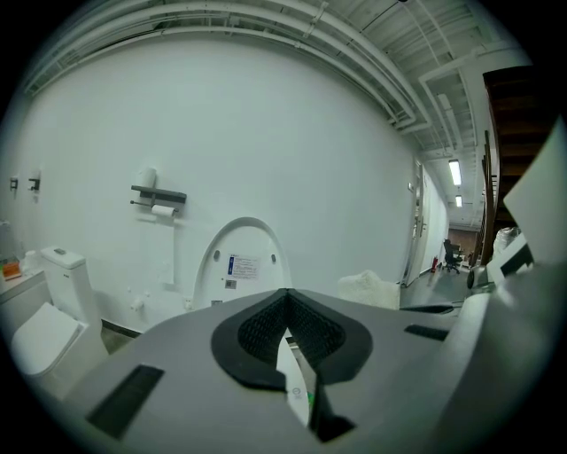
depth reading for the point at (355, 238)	108.0 centimetres
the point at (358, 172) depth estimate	103.6 centimetres
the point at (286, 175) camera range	80.4 centimetres
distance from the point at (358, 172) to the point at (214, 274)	127.3 centimetres
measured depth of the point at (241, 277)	57.3 centimetres
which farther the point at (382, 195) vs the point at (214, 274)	the point at (382, 195)
